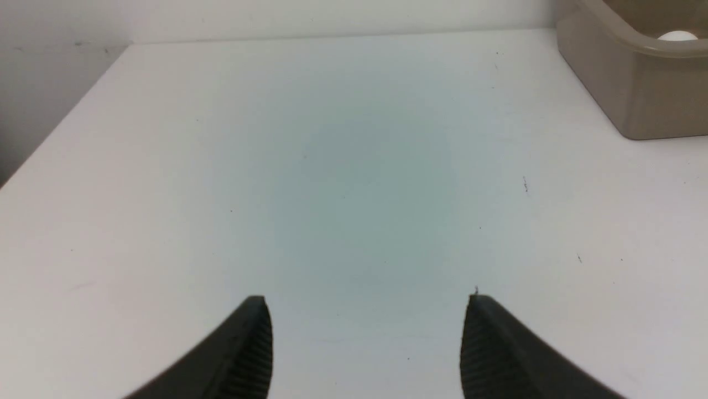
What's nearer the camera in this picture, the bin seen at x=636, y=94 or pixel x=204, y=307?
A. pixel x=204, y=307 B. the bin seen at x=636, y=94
A.
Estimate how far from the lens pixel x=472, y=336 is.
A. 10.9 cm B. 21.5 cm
A.
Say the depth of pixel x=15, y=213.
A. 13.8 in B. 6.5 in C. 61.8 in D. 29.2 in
A.
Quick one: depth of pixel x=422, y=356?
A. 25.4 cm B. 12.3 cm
A.
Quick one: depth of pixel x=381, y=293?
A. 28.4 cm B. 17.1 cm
A.
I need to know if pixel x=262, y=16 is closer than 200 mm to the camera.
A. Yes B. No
B.
